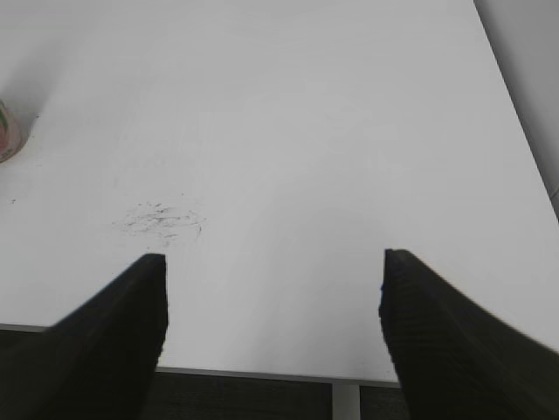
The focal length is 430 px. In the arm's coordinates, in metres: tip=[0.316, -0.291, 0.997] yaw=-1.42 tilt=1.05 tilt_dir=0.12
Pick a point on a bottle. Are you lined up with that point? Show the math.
Bottle: pixel (12, 142)
Where the gripper would land if it went straight down: (257, 416)
Offset right in the image ≈ -0.247 m
Offset up in the image ≈ 0.246 m
Image right, in the arm's axes = (cos(yaw), sin(yaw)) = (cos(-1.42), sin(-1.42)) = (0.150, -0.989)
Image up, in the arm's axes = (-sin(yaw), cos(yaw)) = (0.989, 0.150)
Move = offset right × image right + offset up × image up = -0.247 × (0.150, -0.989) + 0.246 × (0.989, 0.150) = (0.206, 0.281) m
Target = tip + move = (0.316, -0.291) + (0.206, 0.281) = (0.522, -0.010) m
Distance to move = √(0.206² + 0.281²) = 0.348 m
Lined up (within 0.02 m)? 0.348 ≥ 0.02, so no
